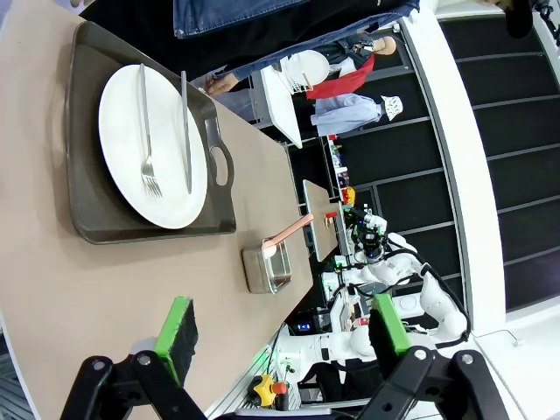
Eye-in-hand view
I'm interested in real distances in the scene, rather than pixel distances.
Question: How far is the spot at pixel [302, 282] away from the spot at pixel [429, 176]?
Answer: approximately 406 cm

Question: The spot at pixel [527, 130] — depth?
Answer: approximately 348 cm

Question: How far away does the spot at pixel [174, 347] sit from the point where this was shot?
Answer: approximately 11 cm

Question: How far does the spot at pixel [429, 176] lie from the point of view of this shot?
Answer: approximately 445 cm

Question: Determine whether the spot at pixel [302, 282] is positioned at a distance of less than 60 cm from the camera. Return a boolean.
Answer: false

Question: distance camera the spot at pixel [487, 78]
Answer: approximately 367 cm

Question: The spot at pixel [341, 153] is less than 300 cm from camera, true? Return a boolean.
Answer: false

Question: What's the range from the camera to the spot at pixel [522, 123]?
Answer: approximately 350 cm

